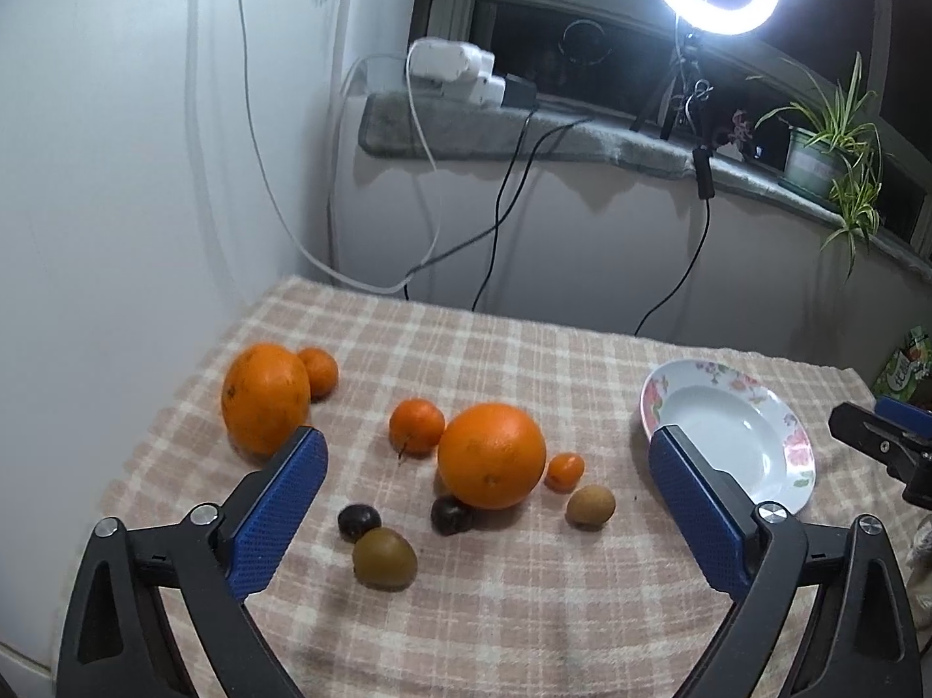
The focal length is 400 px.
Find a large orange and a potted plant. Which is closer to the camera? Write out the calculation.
Large orange: pixel (490, 448), depth: about 20.6 cm
Potted plant: pixel (809, 171), depth: about 48.6 cm
Depths: 20.6 < 48.6
Answer: large orange
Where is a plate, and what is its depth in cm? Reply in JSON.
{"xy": [744, 430], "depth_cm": 30.6}
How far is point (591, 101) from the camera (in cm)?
110.1
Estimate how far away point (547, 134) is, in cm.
43.8
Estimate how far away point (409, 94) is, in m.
0.437
